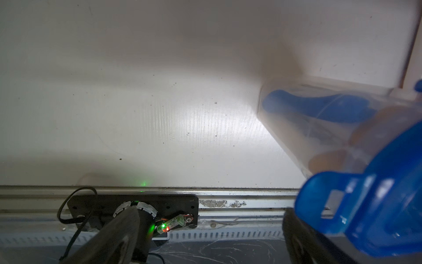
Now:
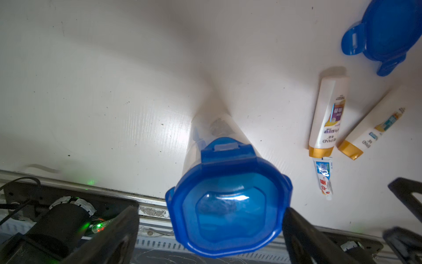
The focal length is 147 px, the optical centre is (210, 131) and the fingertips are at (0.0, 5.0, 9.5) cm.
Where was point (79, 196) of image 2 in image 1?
[137, 199]
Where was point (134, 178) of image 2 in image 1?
[190, 171]
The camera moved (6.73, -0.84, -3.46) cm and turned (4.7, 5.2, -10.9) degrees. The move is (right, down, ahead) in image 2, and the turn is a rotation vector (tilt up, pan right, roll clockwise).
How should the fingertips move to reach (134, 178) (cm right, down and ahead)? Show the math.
Match in image 1: (190, 171)
Lens distortion: small
With the camera's turn undone = (190, 171) rotated by (-4.7, -5.2, 10.9) degrees = (167, 179)
Disparity in x = 167 − 134 = 33 px
Pixels from centre = 167 − 210 = -43 px
Depth = (focal length × move right − pixels from centre × move ahead) ÷ disparity = (147 × 6.73 − (-43) × (-3.46)) ÷ 33 = (989.31 − 148.78) ÷ 33 = 840.53 ÷ 33 = 25.5 cm
Right of the camera ≈ -13.2 cm
Down from the camera ≈ 7.6 cm
Offset = (right, down, depth) − fingertips = (-13.2, 7.6, 25.5) − (0.0, 5.0, 9.5) = (-13.2, 2.6, 16.0) cm
Between the fingers? no
